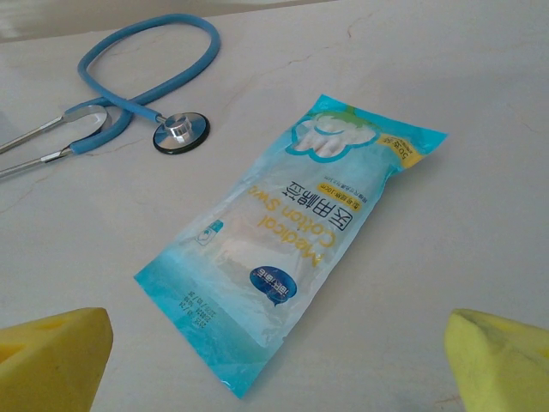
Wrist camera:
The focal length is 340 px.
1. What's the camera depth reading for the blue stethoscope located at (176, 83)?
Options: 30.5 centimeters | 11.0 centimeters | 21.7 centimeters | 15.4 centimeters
30.5 centimeters
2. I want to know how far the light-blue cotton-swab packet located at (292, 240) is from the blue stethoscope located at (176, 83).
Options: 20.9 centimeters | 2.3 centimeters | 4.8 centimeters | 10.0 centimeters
20.9 centimeters
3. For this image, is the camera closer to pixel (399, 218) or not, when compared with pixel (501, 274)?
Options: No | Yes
No
